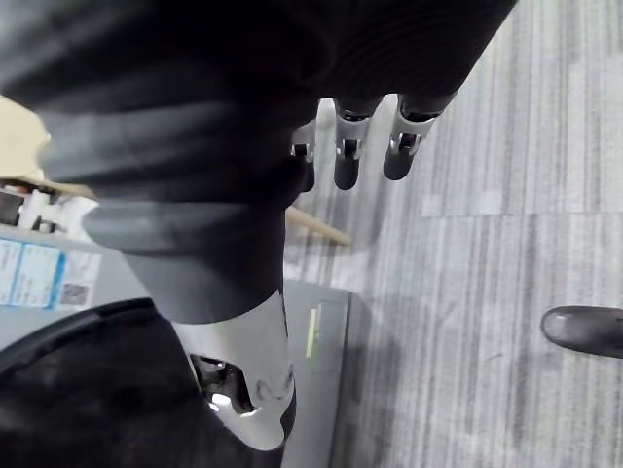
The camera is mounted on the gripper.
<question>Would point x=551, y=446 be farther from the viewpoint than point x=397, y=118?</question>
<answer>yes</answer>
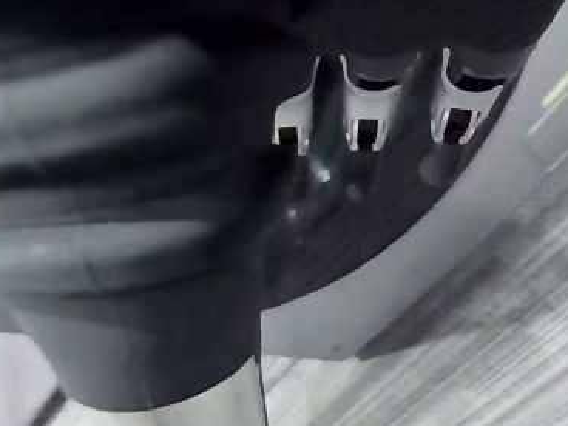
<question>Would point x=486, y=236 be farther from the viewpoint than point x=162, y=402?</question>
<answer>yes</answer>
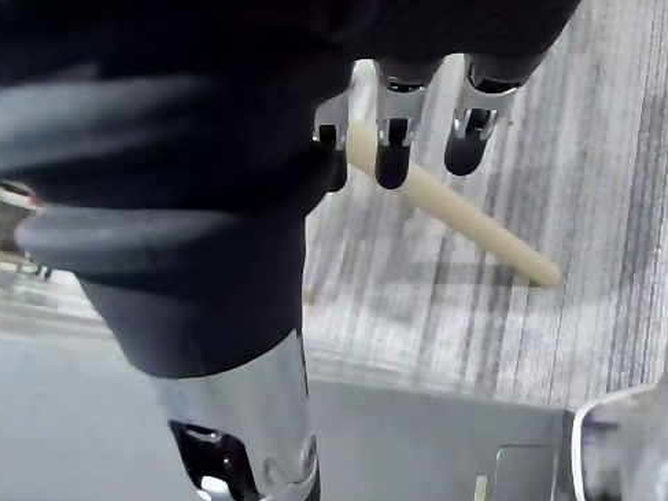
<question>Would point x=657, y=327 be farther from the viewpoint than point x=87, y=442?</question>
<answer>yes</answer>
